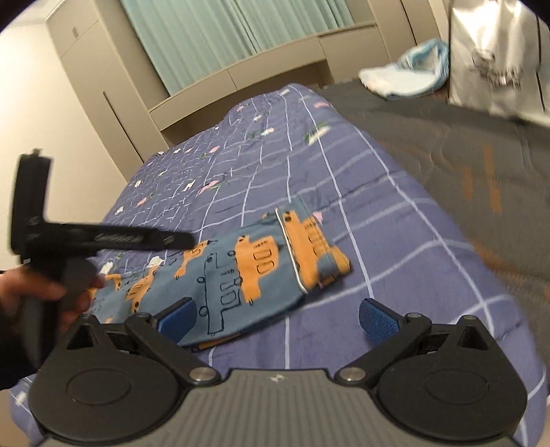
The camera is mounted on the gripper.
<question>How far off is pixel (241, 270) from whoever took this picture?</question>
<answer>232 mm</answer>
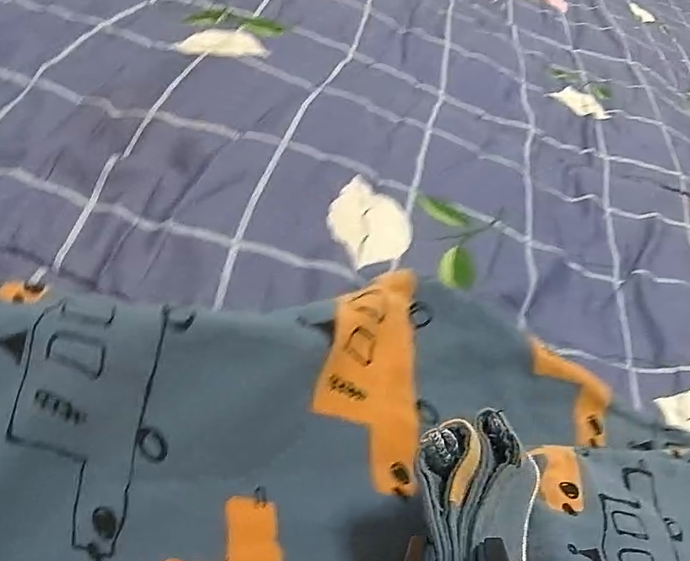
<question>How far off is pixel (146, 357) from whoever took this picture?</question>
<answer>169 mm</answer>
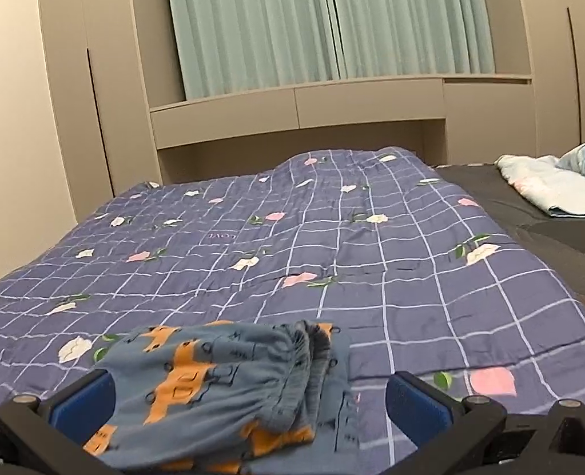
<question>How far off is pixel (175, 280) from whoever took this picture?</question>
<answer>595 mm</answer>
